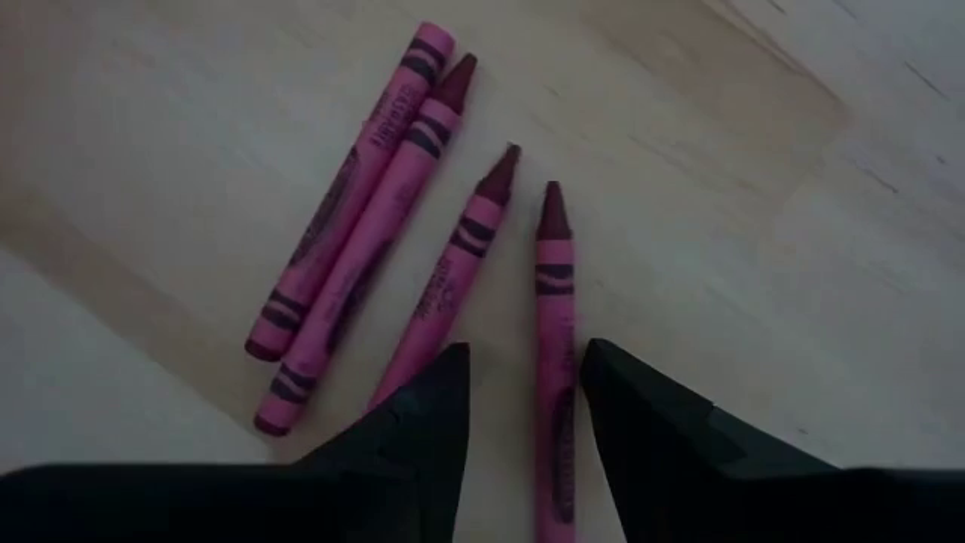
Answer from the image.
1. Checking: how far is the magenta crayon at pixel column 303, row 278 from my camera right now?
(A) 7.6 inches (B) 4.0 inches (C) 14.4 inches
(B)
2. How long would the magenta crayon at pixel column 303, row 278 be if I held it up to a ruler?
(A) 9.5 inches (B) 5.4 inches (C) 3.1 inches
(C)
